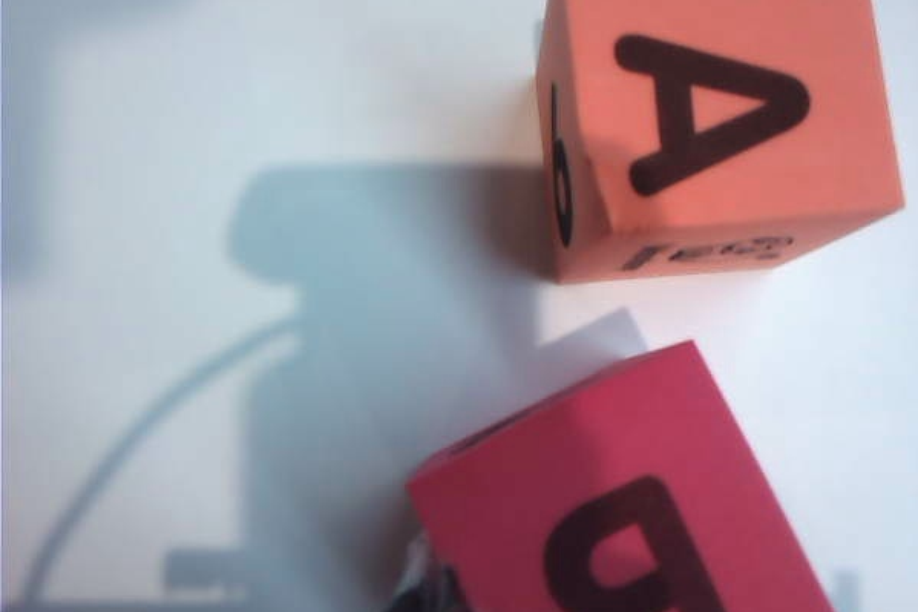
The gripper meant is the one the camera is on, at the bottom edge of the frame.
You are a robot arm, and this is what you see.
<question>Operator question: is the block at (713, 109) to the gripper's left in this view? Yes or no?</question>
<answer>No.</answer>
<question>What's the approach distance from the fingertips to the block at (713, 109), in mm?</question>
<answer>Approximately 47mm.</answer>
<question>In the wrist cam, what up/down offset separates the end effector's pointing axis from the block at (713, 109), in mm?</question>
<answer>Up 52mm.</answer>
